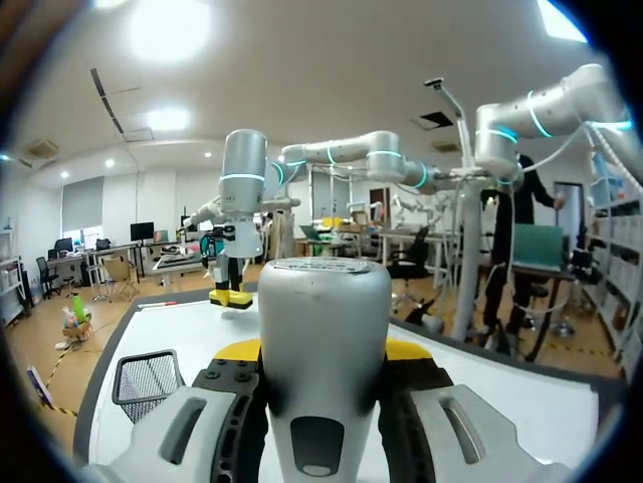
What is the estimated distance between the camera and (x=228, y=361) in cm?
7.5

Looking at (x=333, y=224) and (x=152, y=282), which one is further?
(x=333, y=224)

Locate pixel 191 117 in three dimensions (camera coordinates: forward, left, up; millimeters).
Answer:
(2255, 2036, 1982)

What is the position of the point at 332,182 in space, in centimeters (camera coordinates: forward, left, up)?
(514.2, -12.8, 166.0)

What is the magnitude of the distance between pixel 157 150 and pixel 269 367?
14.985 feet

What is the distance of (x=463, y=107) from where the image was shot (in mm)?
2025

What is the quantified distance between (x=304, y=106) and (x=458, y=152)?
352.2 cm

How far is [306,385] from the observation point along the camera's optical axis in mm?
64

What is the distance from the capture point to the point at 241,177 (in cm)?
39.5

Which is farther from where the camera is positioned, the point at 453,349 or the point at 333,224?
the point at 333,224

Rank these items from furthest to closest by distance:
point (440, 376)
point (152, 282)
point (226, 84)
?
1. point (152, 282)
2. point (226, 84)
3. point (440, 376)

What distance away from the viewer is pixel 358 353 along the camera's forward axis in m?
0.066

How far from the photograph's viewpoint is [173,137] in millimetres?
2685

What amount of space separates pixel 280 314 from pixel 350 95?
3007 millimetres

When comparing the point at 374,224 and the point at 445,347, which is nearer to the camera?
the point at 445,347

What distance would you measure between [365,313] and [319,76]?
105.27 inches

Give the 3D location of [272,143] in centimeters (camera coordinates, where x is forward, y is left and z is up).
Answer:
(387.7, 110.6, 216.1)

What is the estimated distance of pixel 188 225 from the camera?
1.454m

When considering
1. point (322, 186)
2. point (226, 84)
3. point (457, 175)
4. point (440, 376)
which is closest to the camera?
point (440, 376)

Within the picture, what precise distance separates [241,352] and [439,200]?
11.306 feet

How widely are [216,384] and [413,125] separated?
3910mm

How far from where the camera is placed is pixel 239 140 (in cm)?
38.5

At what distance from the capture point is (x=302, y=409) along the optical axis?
6.5 cm
